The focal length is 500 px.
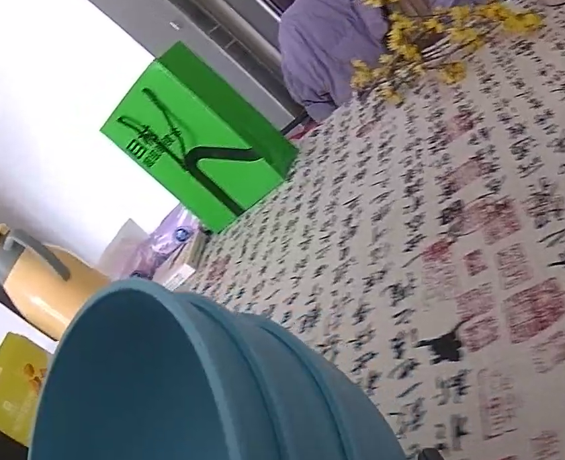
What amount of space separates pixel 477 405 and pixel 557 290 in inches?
3.04

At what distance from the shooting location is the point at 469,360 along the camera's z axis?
10.03 inches

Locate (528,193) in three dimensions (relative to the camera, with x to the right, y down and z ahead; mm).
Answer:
(166, -31, 315)

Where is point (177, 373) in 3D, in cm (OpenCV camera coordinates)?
(-4.1, 5.3, 18.4)

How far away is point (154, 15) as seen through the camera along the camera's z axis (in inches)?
124.57

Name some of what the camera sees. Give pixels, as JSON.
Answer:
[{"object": "bowl", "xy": [224, 428]}]

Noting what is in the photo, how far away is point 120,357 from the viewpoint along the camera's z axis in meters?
0.179

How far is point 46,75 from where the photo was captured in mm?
2995

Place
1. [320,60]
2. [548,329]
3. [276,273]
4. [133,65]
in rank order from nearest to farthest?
[548,329] < [276,273] < [320,60] < [133,65]

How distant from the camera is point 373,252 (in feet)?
1.360

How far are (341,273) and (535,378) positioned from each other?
0.232 m

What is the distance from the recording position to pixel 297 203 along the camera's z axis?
2.111 feet

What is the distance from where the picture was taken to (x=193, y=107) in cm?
71.5

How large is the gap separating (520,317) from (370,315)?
0.129 meters

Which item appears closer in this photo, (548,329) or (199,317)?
(199,317)

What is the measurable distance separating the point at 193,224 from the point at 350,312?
54.5 cm

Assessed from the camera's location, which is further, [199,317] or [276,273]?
[276,273]

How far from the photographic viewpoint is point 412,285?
0.344 meters
